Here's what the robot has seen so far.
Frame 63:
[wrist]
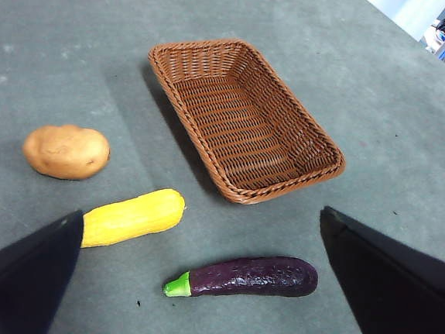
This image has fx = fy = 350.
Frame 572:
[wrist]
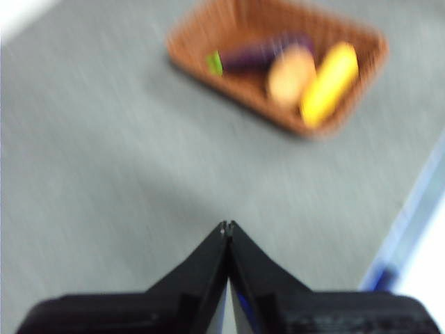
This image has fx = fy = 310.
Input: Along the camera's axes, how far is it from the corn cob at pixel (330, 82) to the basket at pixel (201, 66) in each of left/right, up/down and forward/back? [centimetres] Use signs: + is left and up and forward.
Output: (18.1, 3.5, 3.8)
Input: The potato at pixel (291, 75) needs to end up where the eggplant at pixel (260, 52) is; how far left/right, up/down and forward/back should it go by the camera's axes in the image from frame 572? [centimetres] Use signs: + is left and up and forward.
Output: (3.8, 4.9, 4.5)
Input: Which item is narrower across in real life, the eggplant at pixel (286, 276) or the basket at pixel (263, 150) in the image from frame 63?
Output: eggplant
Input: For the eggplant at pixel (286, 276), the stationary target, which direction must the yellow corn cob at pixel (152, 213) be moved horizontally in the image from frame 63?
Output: right
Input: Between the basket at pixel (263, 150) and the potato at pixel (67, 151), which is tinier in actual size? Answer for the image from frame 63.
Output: potato
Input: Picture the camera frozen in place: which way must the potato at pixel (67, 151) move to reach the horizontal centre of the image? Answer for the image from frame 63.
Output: right
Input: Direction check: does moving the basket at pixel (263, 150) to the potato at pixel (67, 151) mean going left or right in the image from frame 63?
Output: left
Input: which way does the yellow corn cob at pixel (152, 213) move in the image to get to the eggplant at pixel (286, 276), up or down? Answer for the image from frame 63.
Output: down
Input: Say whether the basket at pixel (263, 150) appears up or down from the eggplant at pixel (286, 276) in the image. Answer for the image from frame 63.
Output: up
